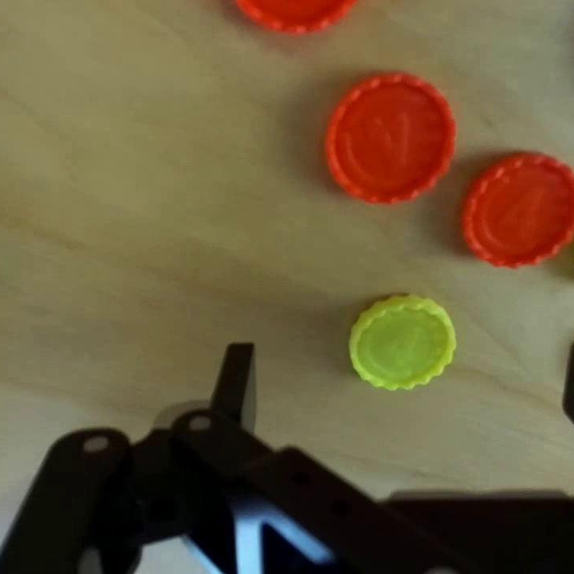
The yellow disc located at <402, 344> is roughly 3 cm across.
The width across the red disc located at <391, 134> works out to 3 cm.
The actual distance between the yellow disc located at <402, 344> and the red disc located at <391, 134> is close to 6 cm.
